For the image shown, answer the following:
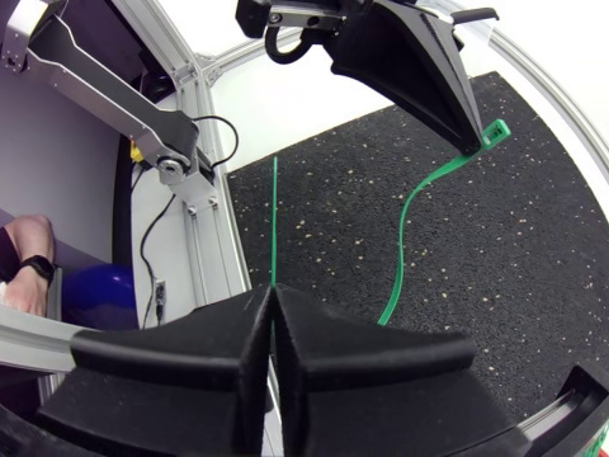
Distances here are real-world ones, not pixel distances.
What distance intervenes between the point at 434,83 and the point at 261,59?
2.104 feet

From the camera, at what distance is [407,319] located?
33.1 cm

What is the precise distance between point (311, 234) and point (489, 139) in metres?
0.313

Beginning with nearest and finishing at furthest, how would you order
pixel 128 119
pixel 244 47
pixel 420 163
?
pixel 128 119, pixel 420 163, pixel 244 47

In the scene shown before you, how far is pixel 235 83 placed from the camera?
23.94 inches

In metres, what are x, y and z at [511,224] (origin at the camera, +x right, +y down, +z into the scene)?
(0.298, -0.002, 0.335)

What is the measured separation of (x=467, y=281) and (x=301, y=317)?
336 millimetres

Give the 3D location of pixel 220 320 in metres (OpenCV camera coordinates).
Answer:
(-0.019, 0.022, 0.063)

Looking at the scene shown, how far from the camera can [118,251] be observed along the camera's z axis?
143.8 centimetres

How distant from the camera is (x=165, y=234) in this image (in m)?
0.478

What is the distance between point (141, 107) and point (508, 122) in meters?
0.574

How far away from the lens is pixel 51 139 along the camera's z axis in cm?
112.4

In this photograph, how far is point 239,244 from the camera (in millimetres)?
422

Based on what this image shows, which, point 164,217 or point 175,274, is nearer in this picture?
point 175,274

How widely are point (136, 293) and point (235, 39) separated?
2.082 ft

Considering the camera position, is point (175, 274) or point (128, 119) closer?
point (128, 119)

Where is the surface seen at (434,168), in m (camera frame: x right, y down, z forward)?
(0.197, -0.087, 0.396)

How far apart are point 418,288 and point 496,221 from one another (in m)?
0.153

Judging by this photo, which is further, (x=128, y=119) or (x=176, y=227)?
(x=176, y=227)

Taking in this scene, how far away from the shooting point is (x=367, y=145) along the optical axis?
43.8 cm

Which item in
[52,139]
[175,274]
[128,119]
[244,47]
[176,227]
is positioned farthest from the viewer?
[52,139]

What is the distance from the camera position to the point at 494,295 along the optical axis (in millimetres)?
310

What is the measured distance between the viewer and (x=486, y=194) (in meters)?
0.360
